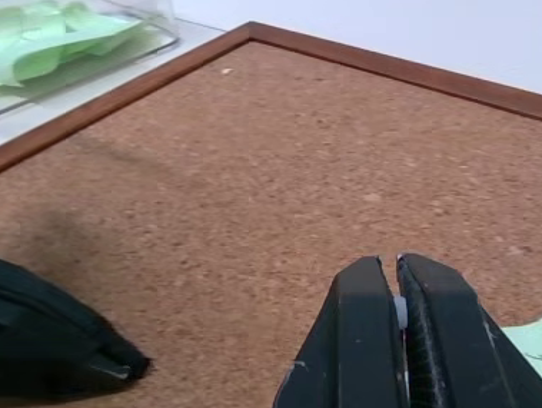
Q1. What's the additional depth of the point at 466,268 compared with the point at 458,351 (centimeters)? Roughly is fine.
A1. Roughly 10 cm.

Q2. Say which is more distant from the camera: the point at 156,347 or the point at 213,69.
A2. The point at 213,69.

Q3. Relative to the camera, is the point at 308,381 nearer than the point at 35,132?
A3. Yep.

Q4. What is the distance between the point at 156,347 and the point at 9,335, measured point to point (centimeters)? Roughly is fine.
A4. Roughly 4 cm.

